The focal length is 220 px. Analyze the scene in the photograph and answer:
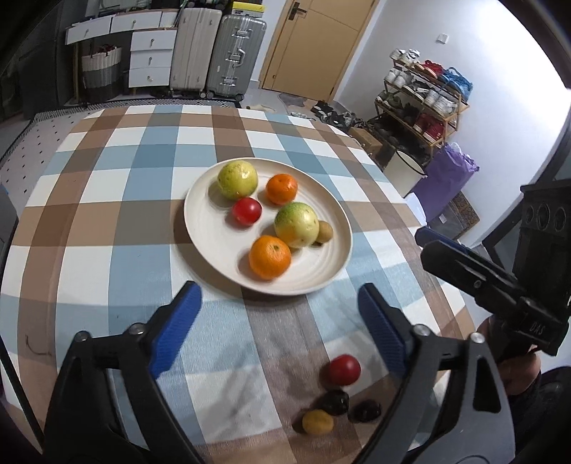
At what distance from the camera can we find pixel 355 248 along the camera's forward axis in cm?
35.8

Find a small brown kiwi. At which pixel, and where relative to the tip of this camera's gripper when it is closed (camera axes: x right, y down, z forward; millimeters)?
(325,232), offset (66, -21, 182)

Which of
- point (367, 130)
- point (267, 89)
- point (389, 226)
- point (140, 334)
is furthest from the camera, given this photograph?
point (267, 89)

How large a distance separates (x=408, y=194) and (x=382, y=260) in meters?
1.524

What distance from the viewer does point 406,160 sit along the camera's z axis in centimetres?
153.3

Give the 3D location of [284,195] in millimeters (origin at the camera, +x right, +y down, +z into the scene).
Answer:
(7, -43, 332)

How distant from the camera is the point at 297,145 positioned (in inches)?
20.91

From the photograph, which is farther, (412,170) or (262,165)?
(412,170)

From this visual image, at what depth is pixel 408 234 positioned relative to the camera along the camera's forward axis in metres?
0.444

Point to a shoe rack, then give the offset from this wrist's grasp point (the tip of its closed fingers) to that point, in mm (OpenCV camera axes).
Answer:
(420,96), offset (1253, -1159, 1272)

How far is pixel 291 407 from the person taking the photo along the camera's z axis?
172 millimetres

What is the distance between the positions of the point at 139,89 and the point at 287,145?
87.94 inches

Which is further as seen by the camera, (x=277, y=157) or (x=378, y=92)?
(x=378, y=92)

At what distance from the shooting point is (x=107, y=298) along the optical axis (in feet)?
0.593

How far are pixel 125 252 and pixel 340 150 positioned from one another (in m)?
0.586

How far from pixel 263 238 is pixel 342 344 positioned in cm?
16.7

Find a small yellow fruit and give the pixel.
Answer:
[317, 422]

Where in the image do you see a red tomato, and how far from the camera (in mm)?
[245, 211], 289 mm

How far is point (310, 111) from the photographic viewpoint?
2.635 metres

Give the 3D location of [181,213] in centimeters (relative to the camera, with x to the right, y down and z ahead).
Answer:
(-13.8, -1.3, 29.0)

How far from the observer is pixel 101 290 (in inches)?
7.18

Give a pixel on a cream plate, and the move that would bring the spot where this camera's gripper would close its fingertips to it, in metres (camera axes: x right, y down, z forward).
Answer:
[215, 245], offset (-0.081, -0.007, 0.137)
